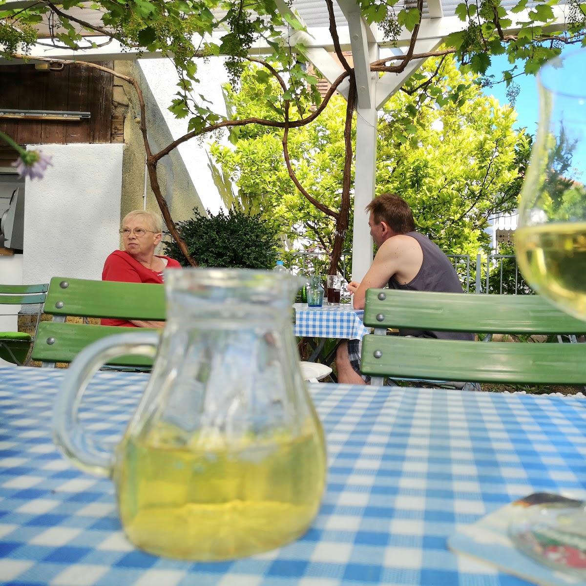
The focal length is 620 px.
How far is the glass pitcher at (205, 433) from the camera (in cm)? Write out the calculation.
Opposite edges: (192, 268), (192, 561)
True span ≈ 16.2 cm
Span in the image = 561 - 268 = 293 px
Distance from the camera = focal length × true span / span in the image = 620 × 16.2 / 293 = 34.3 cm
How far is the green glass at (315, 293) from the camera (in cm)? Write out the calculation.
Opposite edges: (315, 274), (315, 307)
True span ≈ 18.5 cm
Span in the image = 307 - 274 = 33 px
Distance from the camera = focal length × true span / span in the image = 620 × 18.5 / 33 = 347.6 cm
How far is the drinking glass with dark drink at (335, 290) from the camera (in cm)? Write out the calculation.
Opposite edges: (334, 275), (334, 305)
True span ≈ 19.5 cm
Span in the image = 305 - 275 = 30 px
Distance from the camera = focal length × true span / span in the image = 620 × 19.5 / 30 = 403.0 cm
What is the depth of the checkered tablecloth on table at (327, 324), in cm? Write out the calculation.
Opposite edges: (294, 325), (370, 328)
True span ≈ 38.7 cm
Span in the image = √((370 - 294)² + (328 - 325)²) = 76 px
Distance from the camera = focal length × true span / span in the image = 620 × 38.7 / 76 = 315.7 cm
